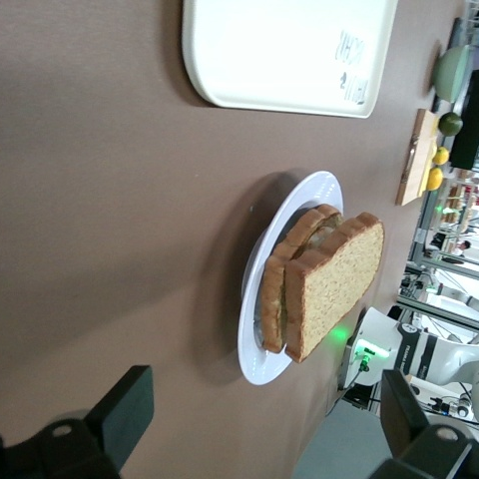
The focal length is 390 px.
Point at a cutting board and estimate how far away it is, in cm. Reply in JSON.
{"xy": [414, 177], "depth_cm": 102.7}
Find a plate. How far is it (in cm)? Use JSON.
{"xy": [261, 366], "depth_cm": 37.1}
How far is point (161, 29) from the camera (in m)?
0.198
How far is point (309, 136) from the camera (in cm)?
39.9
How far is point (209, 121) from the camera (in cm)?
25.2
